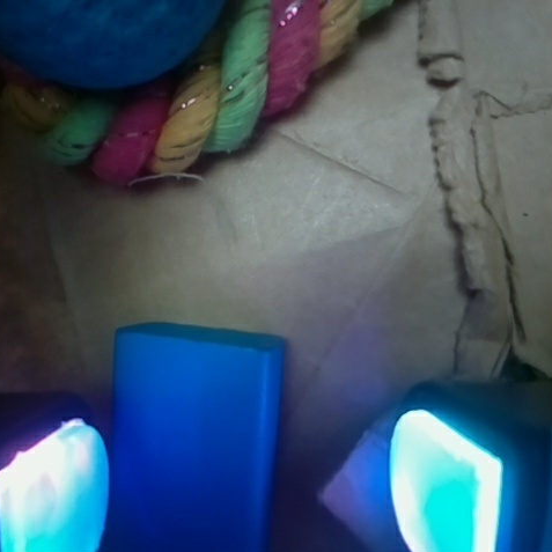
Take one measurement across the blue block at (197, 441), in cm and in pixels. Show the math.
Actual size ≈ 3.4 cm
Edges: (114, 436), (275, 447)
Apparent size = √((275 − 114)² + (447 − 436)²) = 161 px
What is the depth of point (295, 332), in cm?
7.9
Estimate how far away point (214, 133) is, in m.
0.07
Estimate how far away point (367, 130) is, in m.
0.07
